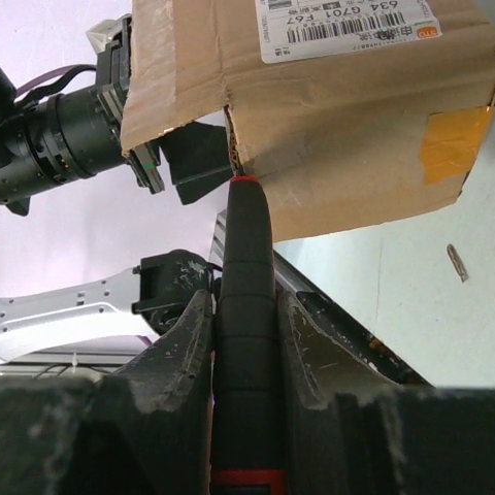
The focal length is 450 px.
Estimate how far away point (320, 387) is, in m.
0.074
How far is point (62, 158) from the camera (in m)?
0.291
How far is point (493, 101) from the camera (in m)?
0.185
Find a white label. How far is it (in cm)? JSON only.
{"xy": [308, 28], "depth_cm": 18.4}
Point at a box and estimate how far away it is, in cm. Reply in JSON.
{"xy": [354, 85], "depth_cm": 17.5}
